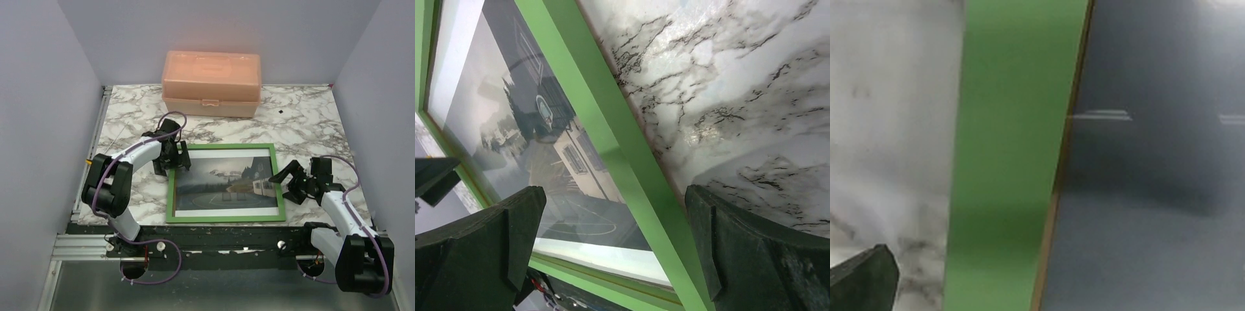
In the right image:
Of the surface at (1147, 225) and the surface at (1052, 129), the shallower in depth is the surface at (1052, 129).
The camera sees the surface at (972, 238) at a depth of 5.6 in.
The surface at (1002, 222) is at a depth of 5.5 in.
